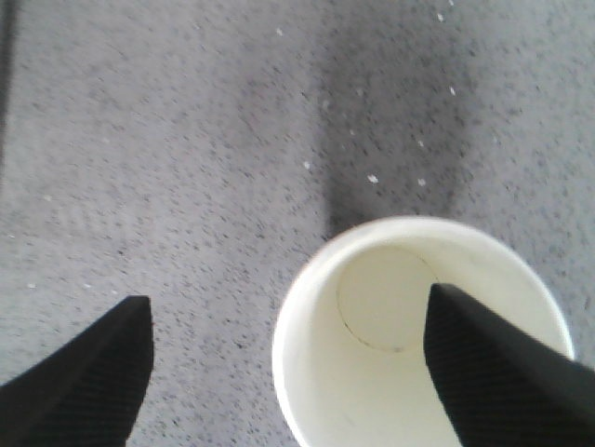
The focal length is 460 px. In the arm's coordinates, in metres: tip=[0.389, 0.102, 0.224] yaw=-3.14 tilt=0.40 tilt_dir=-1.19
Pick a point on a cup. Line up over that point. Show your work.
Cup: pixel (356, 289)
Spot straight below the gripper: (298, 300)
Offset right in the image ≈ 0.020 m
Offset up in the image ≈ -0.019 m (measured parallel to the ground, though from here the point appears above the landing spot)
Image right, in the arm's axes = (cos(yaw), sin(yaw)) = (cos(-3.14), sin(-3.14)) = (-1.000, -0.002)
Image up, in the arm's axes = (-sin(yaw), cos(yaw)) = (0.002, -1.000)
Move = offset right × image right + offset up × image up = 0.020 × (-1.000, -0.002) + (-0.019) × (0.002, -1.000) = (-0.020, 0.019) m
New position = tip + move = (0.389, 0.102) + (-0.020, 0.019) = (0.369, 0.121) m
Length of the move = √((-0.020)² + 0.019²) = 0.028 m
Lined up already (within 0.02 m)? 0.028 ≥ 0.02, so no
